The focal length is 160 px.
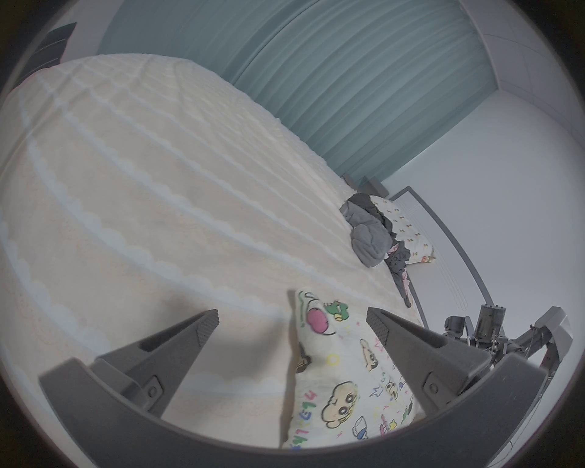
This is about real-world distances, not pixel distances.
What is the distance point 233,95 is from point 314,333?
94.2 cm

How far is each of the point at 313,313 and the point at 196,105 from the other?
1.666ft

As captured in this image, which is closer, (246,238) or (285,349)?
(285,349)

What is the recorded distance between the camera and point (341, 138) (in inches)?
49.12

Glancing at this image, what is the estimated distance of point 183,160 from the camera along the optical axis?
18.6cm

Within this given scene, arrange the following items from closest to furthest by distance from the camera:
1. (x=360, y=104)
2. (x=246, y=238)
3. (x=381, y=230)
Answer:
(x=246, y=238) → (x=381, y=230) → (x=360, y=104)

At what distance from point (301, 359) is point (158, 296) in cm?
14.5

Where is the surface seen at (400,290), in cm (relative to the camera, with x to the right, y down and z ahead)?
(50.8, 26.0, 62.2)

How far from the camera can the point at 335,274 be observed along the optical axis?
291mm

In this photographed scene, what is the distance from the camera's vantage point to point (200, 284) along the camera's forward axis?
126 mm

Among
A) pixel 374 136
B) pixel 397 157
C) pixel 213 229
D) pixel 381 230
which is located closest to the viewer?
pixel 213 229

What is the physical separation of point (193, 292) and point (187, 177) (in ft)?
0.489

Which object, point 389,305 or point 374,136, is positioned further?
point 374,136

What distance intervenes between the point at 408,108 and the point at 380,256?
154.4 centimetres

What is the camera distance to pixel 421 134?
115.0 cm

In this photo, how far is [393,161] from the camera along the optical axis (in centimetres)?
140.8

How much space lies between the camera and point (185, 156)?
0.192 metres

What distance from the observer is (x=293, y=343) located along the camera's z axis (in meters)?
0.153

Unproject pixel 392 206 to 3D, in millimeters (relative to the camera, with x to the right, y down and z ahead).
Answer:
(857, -241, 1196)

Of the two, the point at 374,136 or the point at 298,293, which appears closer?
the point at 298,293

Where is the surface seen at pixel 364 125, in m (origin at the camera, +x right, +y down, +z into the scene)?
(0.644, -0.965, 1.145)

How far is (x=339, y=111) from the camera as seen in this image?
1074 millimetres

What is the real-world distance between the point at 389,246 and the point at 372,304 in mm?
234
